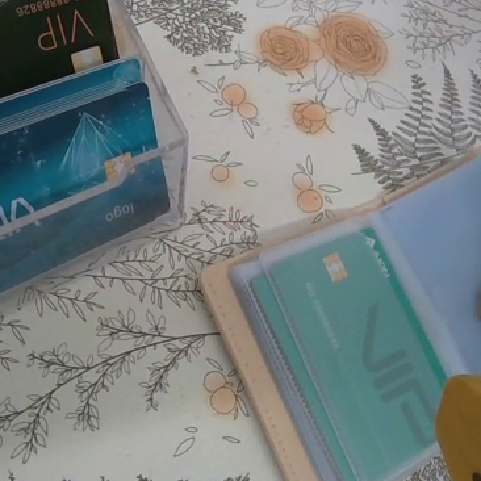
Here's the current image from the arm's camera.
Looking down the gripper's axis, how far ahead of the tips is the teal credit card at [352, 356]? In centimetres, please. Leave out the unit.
9.0
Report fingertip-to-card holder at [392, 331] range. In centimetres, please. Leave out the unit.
14.7
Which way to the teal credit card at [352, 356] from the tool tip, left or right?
right
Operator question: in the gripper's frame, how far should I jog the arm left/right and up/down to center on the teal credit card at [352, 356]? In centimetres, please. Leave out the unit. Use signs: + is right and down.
[6.7, 6.7]
